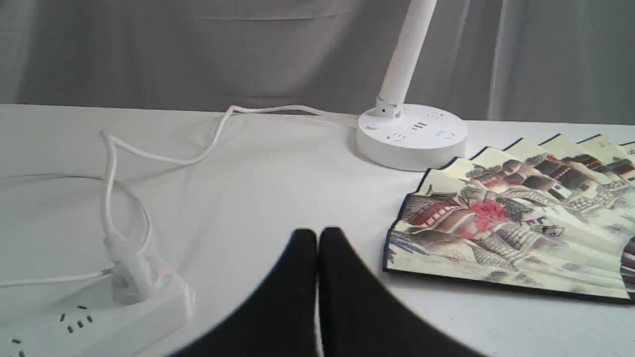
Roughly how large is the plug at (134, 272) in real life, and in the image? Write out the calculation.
Actual size: about 4.5 cm
Endpoints: (129, 241), (140, 301)
Apparent size = sqrt((140 - 129)^2 + (301 - 241)^2) = 61 px
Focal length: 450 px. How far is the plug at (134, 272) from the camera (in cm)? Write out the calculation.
Depth = focal length * actual size / apparent size = 450 * 4.5 / 61 = 33.2 cm
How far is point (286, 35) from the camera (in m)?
1.398
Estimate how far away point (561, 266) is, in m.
0.392
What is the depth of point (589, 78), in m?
1.316
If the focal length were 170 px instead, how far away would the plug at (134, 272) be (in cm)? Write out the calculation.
Depth = focal length * actual size / apparent size = 170 * 4.5 / 61 = 12.5 cm
